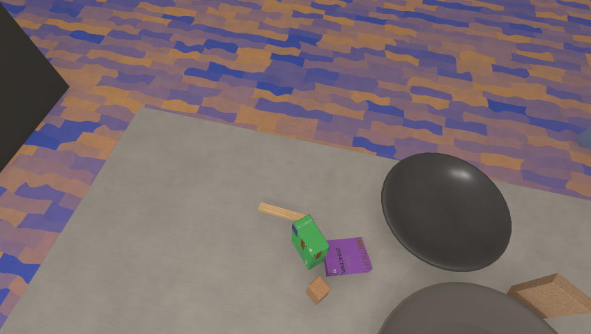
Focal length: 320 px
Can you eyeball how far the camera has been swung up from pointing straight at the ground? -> Approximately 30 deg.
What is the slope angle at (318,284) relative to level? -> Approximately 0 deg.
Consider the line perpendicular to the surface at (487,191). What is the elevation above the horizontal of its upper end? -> Approximately 31 deg.
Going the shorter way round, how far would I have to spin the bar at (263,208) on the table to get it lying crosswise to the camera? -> Approximately 16 deg.
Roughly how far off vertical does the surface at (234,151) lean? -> Approximately 90 deg.
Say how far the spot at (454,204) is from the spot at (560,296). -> Approximately 0.17 m.
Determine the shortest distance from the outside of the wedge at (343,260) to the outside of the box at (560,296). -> Approximately 0.19 m.
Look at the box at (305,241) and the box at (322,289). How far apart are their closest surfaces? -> Approximately 0.02 m.
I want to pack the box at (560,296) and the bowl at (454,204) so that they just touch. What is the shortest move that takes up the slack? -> Approximately 0.04 m.
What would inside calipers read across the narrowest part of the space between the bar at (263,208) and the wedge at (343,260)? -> Approximately 0.03 m.
